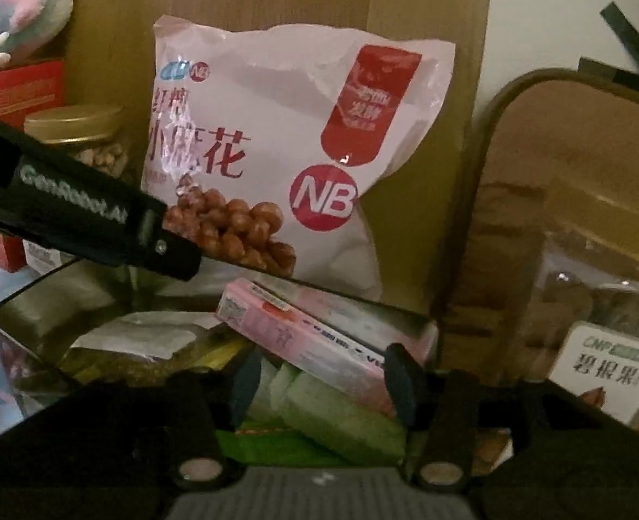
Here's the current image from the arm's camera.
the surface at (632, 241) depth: 13.3 centimeters
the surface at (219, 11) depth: 28.7 centimeters
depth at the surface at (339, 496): 5.2 centimeters
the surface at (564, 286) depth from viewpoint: 14.9 centimeters
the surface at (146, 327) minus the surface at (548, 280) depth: 5.3 centimeters
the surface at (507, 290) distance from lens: 29.8 centimeters
